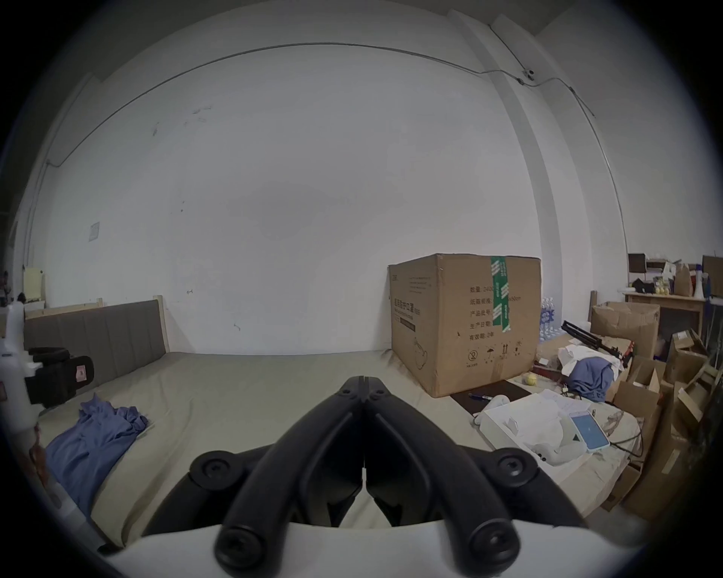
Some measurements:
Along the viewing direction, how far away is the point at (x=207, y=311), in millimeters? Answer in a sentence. The range from the camera to the point at (x=207, y=311) is 1106 mm.
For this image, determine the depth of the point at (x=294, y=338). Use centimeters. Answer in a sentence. The camera is separated from the point at (x=294, y=338) by 119.1 cm.
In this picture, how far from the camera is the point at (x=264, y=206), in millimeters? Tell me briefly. The depth of the point at (x=264, y=206) is 1137 mm.
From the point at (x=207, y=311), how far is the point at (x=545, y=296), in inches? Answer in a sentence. The segment joining the point at (x=207, y=311) and the point at (x=545, y=296) has a length of 105.7 in.
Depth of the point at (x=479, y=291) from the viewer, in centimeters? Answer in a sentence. Seen from the camera, the point at (x=479, y=291) lies at a depth of 67.0 cm.
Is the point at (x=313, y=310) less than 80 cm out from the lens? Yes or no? no
